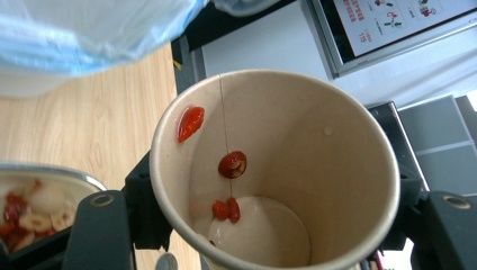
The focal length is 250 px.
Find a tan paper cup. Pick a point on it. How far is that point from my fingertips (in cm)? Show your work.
Where the fingertips would meet: pixel (257, 149), depth: about 11.2 cm
Tan paper cup: pixel (315, 190), depth: about 10.9 cm
Forward = object depth - fingertip depth = 10.9 - 11.2 = -0.3 cm
Right of the fingertips: about 2.6 cm
Down from the fingertips: about 1.8 cm
Total distance = sqrt(forward^2 + right^2 + down^2) = sqrt((-0.3)^2 + 2.6^2 + 1.8^2) = 3.2 cm
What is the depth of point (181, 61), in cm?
174.1
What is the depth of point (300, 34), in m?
1.499
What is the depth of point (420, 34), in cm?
120.9
